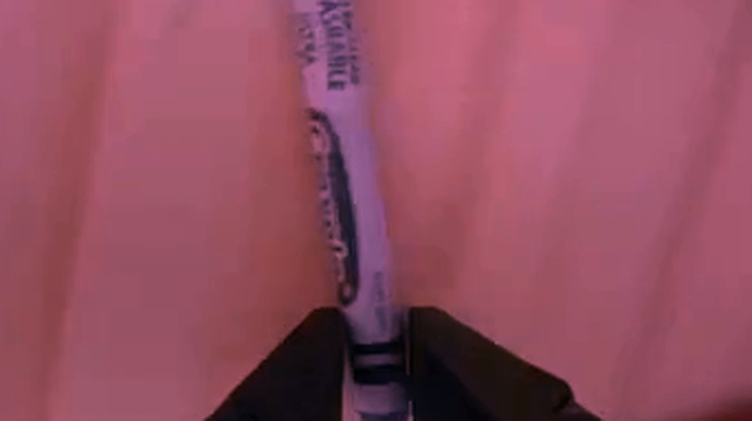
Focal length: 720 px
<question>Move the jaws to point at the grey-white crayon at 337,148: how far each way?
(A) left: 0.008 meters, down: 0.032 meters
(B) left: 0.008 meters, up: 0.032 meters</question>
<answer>B</answer>
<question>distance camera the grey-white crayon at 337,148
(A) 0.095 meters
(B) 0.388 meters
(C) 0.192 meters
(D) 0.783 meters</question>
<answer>A</answer>
